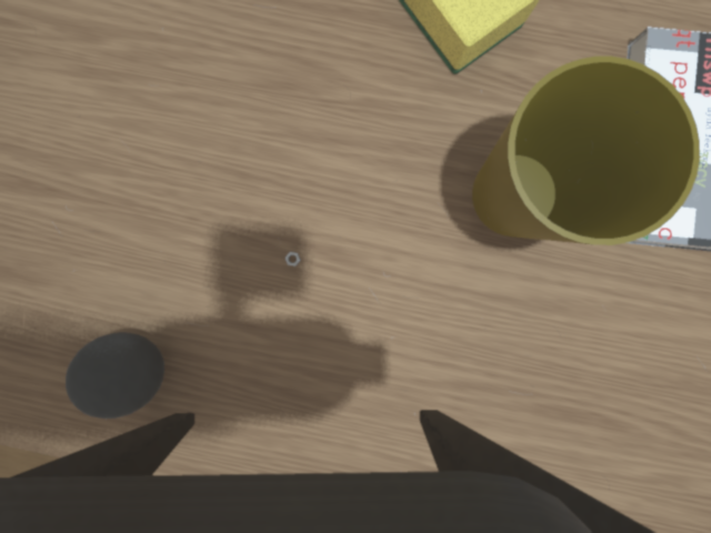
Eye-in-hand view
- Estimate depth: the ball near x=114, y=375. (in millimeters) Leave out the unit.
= 225
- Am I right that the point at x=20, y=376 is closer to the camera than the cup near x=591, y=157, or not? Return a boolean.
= false
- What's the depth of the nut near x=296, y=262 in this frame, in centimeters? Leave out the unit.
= 27.2
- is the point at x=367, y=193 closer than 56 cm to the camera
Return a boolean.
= true
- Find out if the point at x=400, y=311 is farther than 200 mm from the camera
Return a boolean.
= true
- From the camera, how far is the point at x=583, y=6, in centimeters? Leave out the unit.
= 27.6
